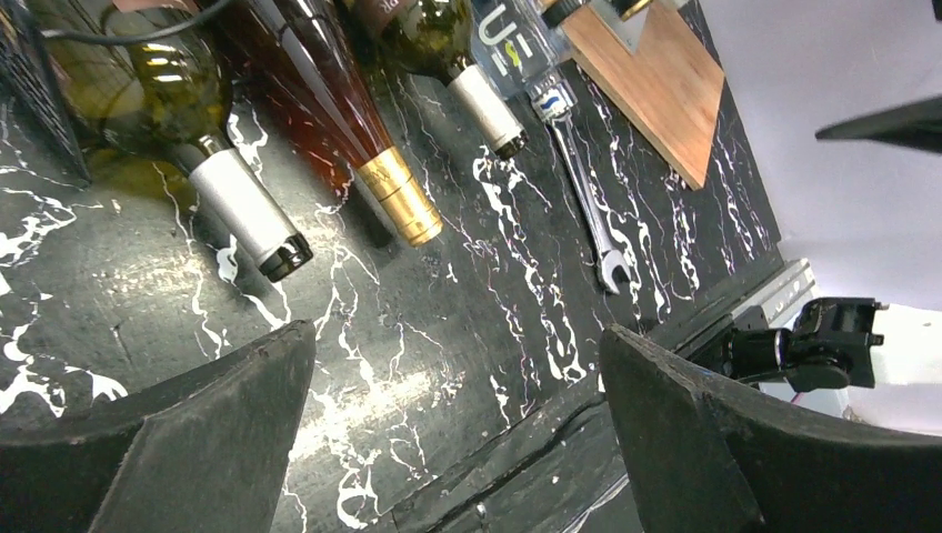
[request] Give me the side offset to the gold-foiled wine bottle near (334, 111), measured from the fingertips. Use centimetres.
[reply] Left: 7.5 cm.
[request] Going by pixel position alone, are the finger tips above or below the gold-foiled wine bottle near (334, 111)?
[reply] Below.
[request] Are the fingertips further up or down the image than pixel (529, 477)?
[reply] Up.
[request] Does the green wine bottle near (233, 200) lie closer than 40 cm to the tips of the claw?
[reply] Yes.
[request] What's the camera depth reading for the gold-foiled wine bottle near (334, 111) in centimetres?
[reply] About 29.2 cm.
